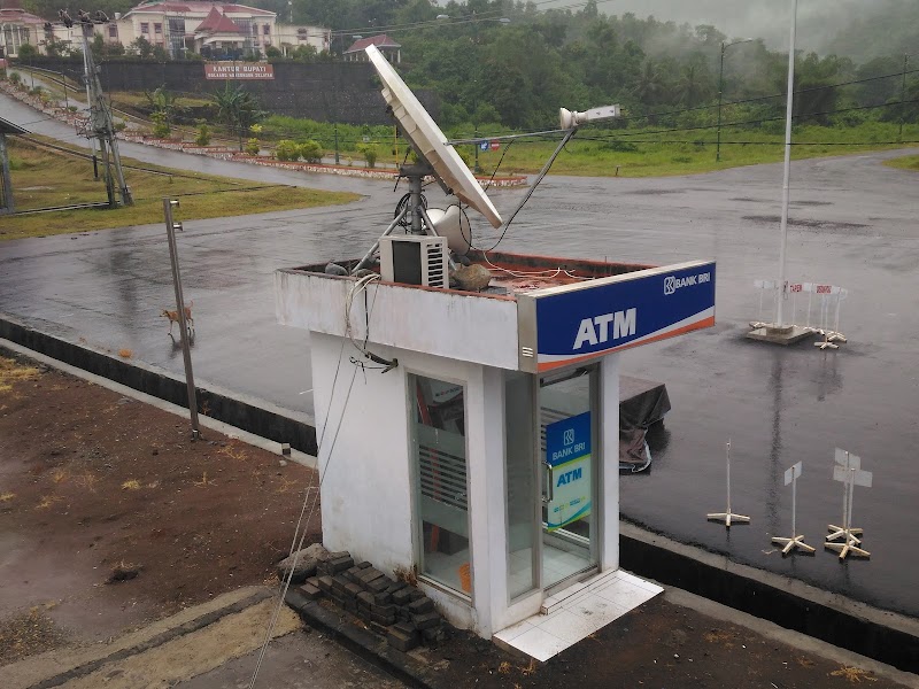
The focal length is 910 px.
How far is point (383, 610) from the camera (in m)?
7.238
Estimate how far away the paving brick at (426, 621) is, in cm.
707.0
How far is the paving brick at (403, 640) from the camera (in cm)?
698.8
